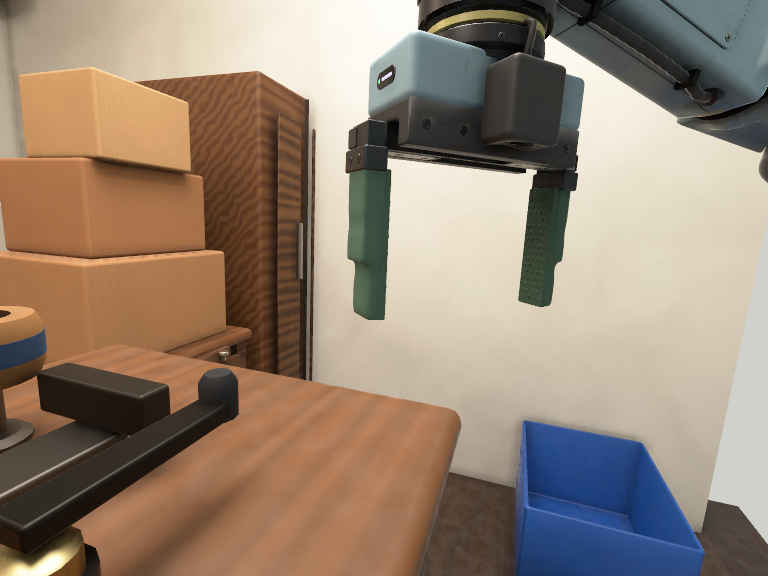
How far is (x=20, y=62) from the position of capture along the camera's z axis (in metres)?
2.086

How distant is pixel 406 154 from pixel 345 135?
58.04 inches

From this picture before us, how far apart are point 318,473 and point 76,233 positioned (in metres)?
0.956

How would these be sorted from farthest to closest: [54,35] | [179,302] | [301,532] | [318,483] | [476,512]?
1. [54,35]
2. [476,512]
3. [179,302]
4. [318,483]
5. [301,532]

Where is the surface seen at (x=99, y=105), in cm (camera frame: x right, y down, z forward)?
(-65.8, -42.2, 90.4)

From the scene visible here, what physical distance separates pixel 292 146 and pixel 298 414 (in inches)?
48.41

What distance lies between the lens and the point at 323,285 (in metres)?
1.700

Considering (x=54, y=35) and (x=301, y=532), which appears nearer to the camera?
(x=301, y=532)

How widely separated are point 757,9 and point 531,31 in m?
0.163

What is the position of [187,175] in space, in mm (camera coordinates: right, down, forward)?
(-602, -345, 1198)

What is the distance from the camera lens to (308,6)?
153.7 centimetres

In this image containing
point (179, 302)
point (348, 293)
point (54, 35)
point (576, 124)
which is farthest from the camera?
point (54, 35)

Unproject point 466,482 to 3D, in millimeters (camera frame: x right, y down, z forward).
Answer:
(333, 784, 1577)

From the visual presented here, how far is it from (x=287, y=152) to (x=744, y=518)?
215.8 cm

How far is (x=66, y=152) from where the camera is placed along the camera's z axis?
0.946 m

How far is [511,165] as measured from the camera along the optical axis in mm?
227

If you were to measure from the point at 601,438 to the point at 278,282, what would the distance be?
51.42 inches

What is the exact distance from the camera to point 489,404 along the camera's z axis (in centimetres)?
154.1

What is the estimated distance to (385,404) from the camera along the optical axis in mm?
491

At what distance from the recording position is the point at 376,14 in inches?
57.40

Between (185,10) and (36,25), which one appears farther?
(36,25)

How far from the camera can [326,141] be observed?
1.596m

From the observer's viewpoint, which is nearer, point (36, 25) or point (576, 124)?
point (576, 124)
